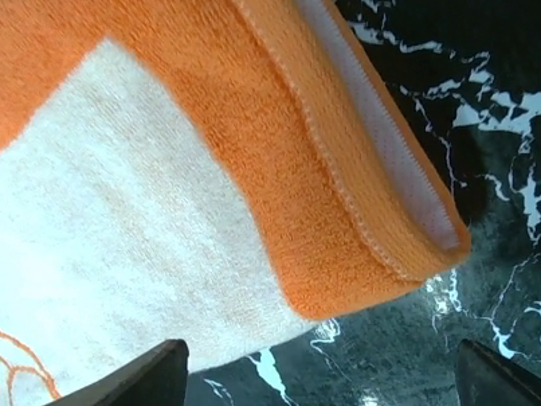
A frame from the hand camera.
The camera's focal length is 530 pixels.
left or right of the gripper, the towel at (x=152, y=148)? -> left
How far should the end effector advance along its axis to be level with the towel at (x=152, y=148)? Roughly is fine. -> roughly 0.06m
